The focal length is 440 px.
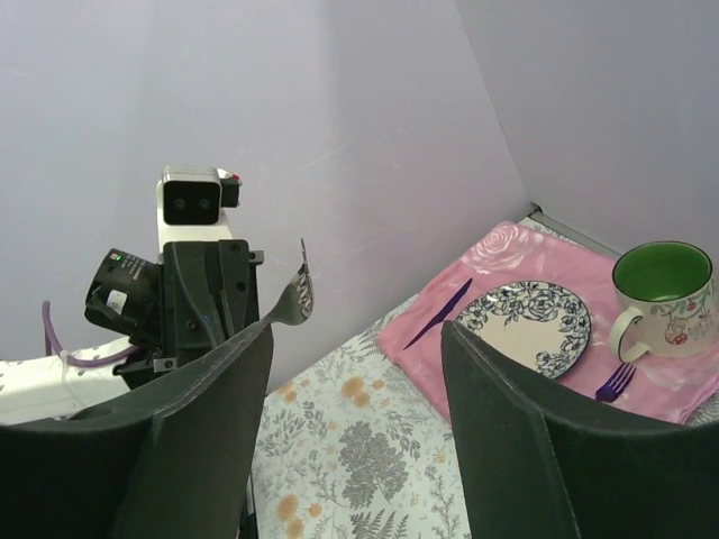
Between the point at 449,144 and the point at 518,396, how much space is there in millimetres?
799

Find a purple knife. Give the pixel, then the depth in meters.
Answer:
[440,312], 0.816 meters

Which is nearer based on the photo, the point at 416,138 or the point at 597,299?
the point at 597,299

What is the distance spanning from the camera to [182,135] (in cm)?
68.4

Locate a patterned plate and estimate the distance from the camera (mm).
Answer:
[526, 326], 689 mm

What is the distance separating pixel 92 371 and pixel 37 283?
408mm

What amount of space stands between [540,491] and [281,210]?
2.452ft

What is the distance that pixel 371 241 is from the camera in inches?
33.95

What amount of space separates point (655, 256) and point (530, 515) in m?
0.59

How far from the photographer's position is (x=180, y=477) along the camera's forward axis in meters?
0.08

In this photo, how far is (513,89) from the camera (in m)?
0.73

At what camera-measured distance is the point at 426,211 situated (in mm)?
870

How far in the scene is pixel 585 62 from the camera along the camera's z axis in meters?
0.55

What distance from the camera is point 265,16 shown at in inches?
25.56

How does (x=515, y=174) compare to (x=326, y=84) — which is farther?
(x=515, y=174)

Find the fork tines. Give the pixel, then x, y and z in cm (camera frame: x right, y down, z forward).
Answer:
(298, 289), at (-2.7, 0.7, 19.6)

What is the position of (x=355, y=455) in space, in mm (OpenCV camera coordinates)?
(-7, 282, 687)

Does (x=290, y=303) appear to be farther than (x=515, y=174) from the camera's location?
No

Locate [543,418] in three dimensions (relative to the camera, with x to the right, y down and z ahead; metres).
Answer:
(0.030, 0.023, 0.071)

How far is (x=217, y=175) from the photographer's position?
1.112ft
